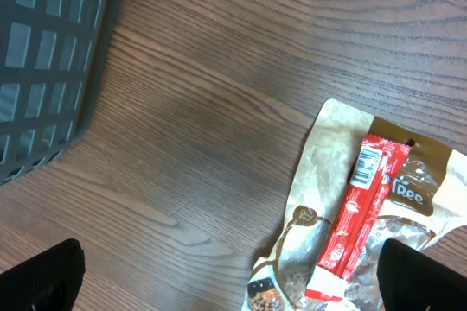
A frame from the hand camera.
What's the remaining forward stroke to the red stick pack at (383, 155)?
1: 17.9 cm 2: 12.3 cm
2: 12.3 cm
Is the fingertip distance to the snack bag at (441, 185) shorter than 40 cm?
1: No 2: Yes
2: Yes
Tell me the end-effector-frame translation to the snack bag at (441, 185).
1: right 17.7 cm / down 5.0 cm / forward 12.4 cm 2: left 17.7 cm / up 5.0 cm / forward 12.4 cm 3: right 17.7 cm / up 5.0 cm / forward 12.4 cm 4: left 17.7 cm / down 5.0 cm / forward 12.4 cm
1: right 17.7 cm / down 5.0 cm / forward 12.4 cm
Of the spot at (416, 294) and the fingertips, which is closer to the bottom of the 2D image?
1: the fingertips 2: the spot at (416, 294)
2: the spot at (416, 294)
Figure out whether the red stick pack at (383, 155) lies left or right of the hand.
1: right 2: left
1: right
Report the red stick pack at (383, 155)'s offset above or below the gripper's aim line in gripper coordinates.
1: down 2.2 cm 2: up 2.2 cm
1: down 2.2 cm
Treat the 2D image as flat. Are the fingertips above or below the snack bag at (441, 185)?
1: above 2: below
2: below
